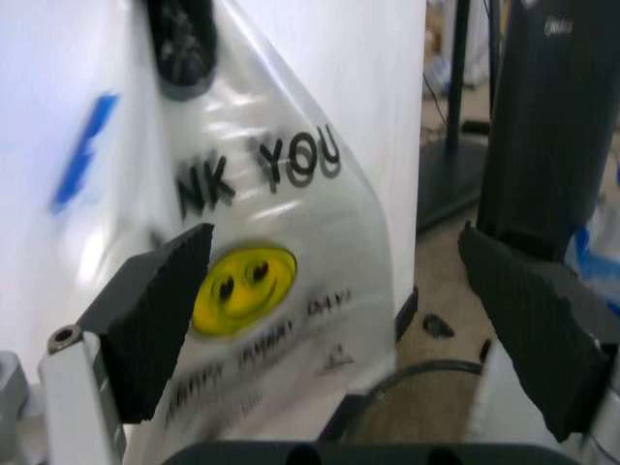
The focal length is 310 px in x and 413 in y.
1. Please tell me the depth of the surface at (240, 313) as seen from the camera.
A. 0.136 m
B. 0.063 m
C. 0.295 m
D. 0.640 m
C.
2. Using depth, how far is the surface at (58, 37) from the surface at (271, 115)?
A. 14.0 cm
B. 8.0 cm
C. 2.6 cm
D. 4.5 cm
A.
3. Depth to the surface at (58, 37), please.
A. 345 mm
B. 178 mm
B.
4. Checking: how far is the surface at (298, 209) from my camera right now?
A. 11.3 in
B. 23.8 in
A.
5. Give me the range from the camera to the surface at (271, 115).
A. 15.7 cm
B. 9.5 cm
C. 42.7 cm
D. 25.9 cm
D.
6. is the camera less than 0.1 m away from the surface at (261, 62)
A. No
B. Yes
A.
